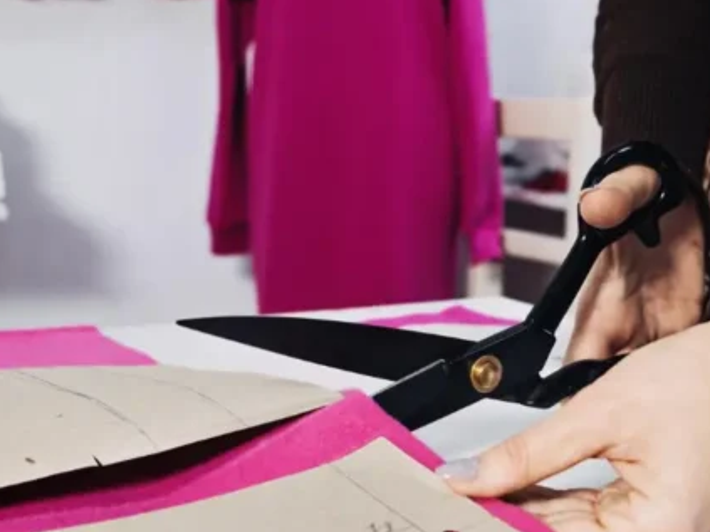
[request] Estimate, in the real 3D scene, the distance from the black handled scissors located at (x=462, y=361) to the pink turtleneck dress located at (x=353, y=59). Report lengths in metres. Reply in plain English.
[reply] Around 1.134 m, point to point.
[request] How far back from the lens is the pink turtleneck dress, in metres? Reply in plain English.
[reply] That's 1.814 m.
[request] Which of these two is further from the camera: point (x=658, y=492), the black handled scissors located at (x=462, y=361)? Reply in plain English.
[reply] Looks like the black handled scissors located at (x=462, y=361).
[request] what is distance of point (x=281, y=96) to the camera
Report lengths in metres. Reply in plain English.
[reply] It's about 1.820 m away.
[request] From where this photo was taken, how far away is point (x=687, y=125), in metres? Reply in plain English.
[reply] I'd say 0.882 m.
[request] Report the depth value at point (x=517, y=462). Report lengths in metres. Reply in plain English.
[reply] Depth: 0.633 m.
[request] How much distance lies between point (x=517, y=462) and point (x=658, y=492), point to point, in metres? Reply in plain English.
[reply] I get 0.064 m.
